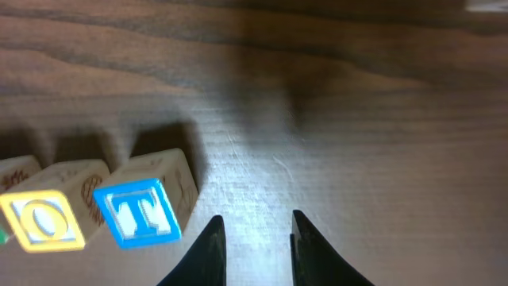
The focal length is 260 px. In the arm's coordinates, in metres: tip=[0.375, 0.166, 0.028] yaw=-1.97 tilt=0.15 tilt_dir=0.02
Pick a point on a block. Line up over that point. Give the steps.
Block: pixel (145, 197)
Going straight down, the gripper lands at: (256, 189)
Offset right in the picture ~ -0.042 m
Offset up in the picture ~ 0.010 m, ignoring height (the point only appears below the landing spot because of the viewpoint)
Picture right, in the arm's axes = (cos(yaw), sin(yaw)) = (cos(-1.97), sin(-1.97)) = (-0.389, -0.921)
Picture up, in the arm's axes = (-sin(yaw), cos(yaw)) = (0.921, -0.389)
Move = offset right * picture right + offset up * picture up = -0.042 * (-0.389, -0.921) + 0.010 * (0.921, -0.389) = (0.026, 0.035) m
Target = tip + move = (0.375, 0.166) + (0.026, 0.035) = (0.401, 0.201) m
Distance to move = sqrt(0.026**2 + 0.035**2) = 0.044 m
Lined up before moving (within 0.02 m)? 0.044 >= 0.02, so no
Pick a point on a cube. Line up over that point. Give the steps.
Cube: pixel (20, 167)
Going straight down, the gripper lands at: (256, 189)
Offset right in the picture ~ -0.115 m
Offset up in the picture ~ 0.012 m
Picture right, in the arm's axes = (cos(yaw), sin(yaw)) = (cos(-1.97), sin(-1.97)) = (-0.389, -0.921)
Picture up, in the arm's axes = (-sin(yaw), cos(yaw)) = (0.921, -0.389)
Move = offset right * picture right + offset up * picture up = -0.115 * (-0.389, -0.921) + 0.012 * (0.921, -0.389) = (0.056, 0.101) m
Target = tip + move = (0.375, 0.166) + (0.056, 0.101) = (0.431, 0.267) m
Distance to move = sqrt(0.056**2 + 0.101**2) = 0.115 m
Lined up before moving (within 0.02 m)? 0.115 >= 0.02, so no
